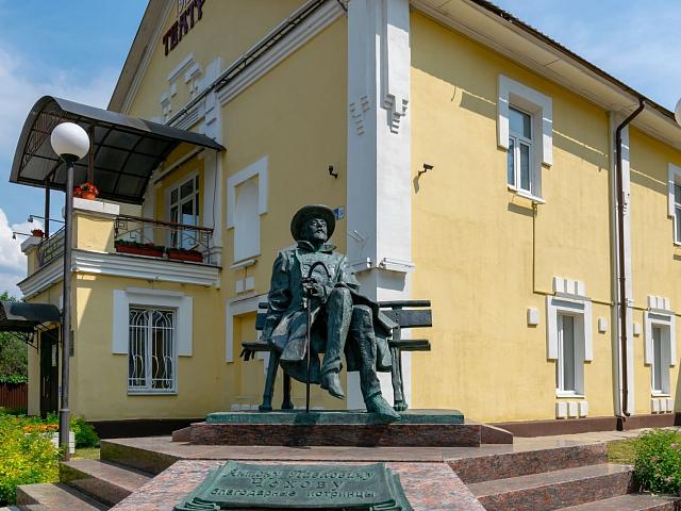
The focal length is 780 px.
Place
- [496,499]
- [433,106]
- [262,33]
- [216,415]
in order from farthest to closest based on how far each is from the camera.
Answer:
1. [262,33]
2. [433,106]
3. [216,415]
4. [496,499]

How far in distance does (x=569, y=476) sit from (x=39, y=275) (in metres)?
12.7

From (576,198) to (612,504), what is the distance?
964 cm

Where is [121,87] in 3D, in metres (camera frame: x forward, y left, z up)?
(21.80, 6.12, 4.69)

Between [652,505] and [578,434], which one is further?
[578,434]

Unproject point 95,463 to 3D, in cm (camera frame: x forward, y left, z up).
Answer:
(668, 210, -178)

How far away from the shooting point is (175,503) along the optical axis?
4.29 m

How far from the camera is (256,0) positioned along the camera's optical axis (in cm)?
1545

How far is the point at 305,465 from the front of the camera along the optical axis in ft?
15.9

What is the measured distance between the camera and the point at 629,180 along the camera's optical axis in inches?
633

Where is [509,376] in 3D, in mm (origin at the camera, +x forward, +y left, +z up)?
(12617, -2733, -1957)

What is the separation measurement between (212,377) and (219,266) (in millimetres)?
2135

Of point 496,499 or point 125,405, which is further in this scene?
point 125,405

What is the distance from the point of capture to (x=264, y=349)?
6633mm

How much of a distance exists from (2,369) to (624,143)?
36452 mm

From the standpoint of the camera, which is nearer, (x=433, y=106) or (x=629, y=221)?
(x=433, y=106)

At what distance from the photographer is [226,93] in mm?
15570

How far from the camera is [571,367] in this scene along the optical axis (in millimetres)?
14344

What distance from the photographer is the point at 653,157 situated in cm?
1720

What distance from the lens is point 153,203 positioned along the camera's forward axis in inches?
748

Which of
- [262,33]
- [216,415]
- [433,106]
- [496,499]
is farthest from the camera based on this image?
[262,33]

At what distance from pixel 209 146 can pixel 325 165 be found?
378 centimetres

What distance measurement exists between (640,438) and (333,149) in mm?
6678
